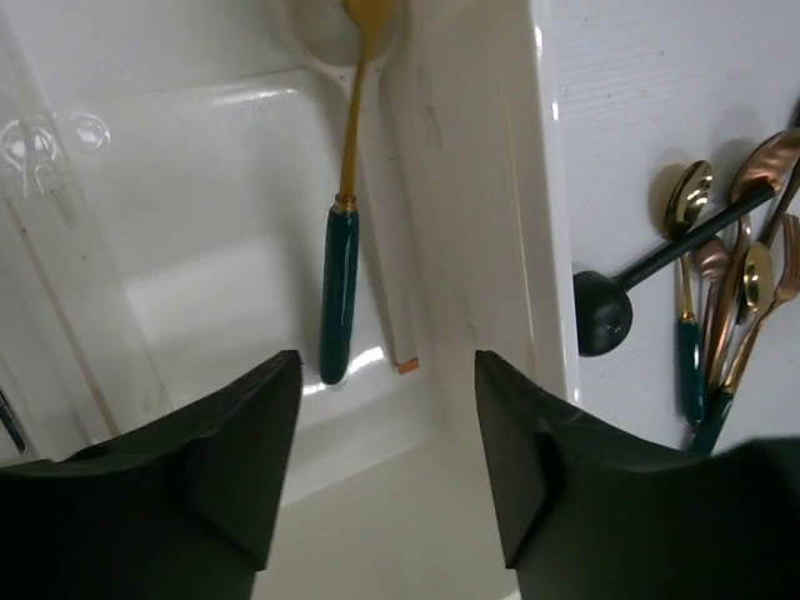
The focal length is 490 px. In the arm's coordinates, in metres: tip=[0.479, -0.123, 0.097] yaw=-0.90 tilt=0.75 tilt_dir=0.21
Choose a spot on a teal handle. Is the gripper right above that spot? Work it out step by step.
Teal handle: pixel (343, 221)
Spot straight below the gripper: (334, 315)
Offset right in the picture ≈ 0.004 m
Offset up in the picture ≈ 0.037 m
Picture right, in the arm's axes = (cos(yaw), sin(yaw)) = (cos(-0.90), sin(-0.90)) = (0.622, -0.783)
Picture up, in the arm's axes = (-sin(yaw), cos(yaw)) = (0.783, 0.622)
Move = offset right × picture right + offset up × picture up = 0.004 × (0.622, -0.783) + 0.037 × (0.783, 0.622) = (0.031, 0.020) m
New position = tip + move = (0.479, -0.123) + (0.031, 0.020) = (0.510, -0.103) m
Length of the move = √(0.031² + 0.020²) = 0.037 m
Lined up (within 0.02 m)? 0.037 ≥ 0.02, so no
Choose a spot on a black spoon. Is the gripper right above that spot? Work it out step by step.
Black spoon: pixel (604, 309)
Spot straight below the gripper: (334, 315)
Offset right in the picture ≈ 0.146 m
Offset up in the picture ≈ -0.012 m
Picture right, in the arm's axes = (cos(yaw), sin(yaw)) = (cos(-0.90), sin(-0.90)) = (0.622, -0.783)
Picture up, in the arm's axes = (-sin(yaw), cos(yaw)) = (0.783, 0.622)
Move = offset right × picture right + offset up × picture up = 0.146 × (0.622, -0.783) + (-0.012) × (0.783, 0.622) = (0.081, -0.122) m
New position = tip + move = (0.479, -0.123) + (0.081, -0.122) = (0.560, -0.245) m
Length of the move = √(0.081² + (-0.122)²) = 0.146 m
Lined up (within 0.02 m)? 0.146 ≥ 0.02, so no
